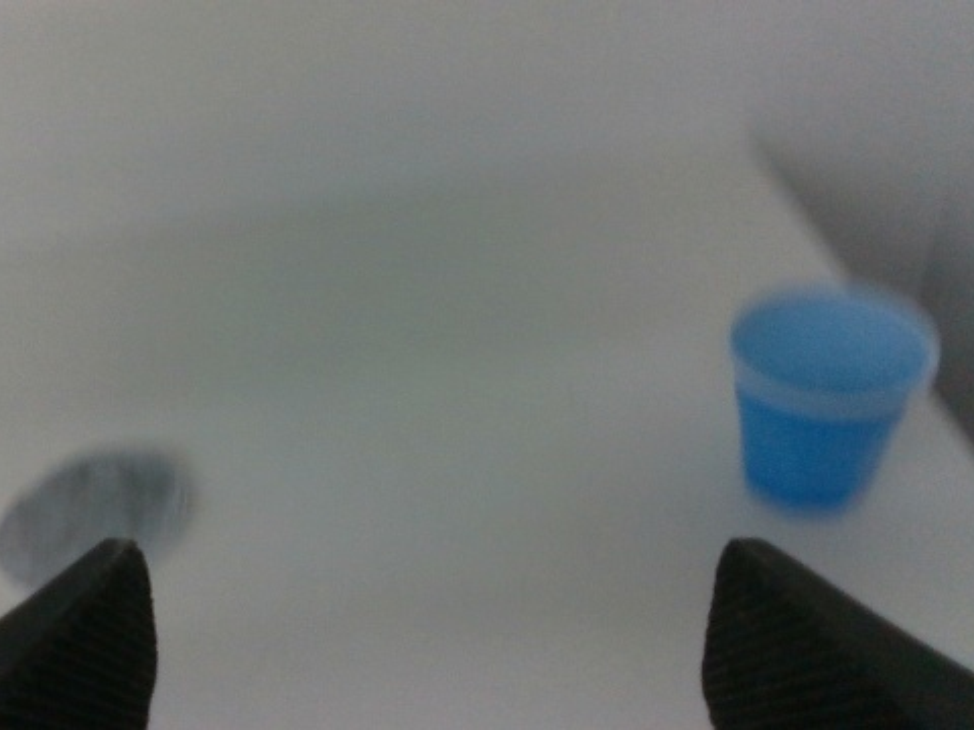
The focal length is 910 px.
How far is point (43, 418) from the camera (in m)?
0.493
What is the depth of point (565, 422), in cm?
42.3
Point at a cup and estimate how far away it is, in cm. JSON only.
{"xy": [835, 345], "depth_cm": 35.8}
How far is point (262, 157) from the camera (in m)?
0.600
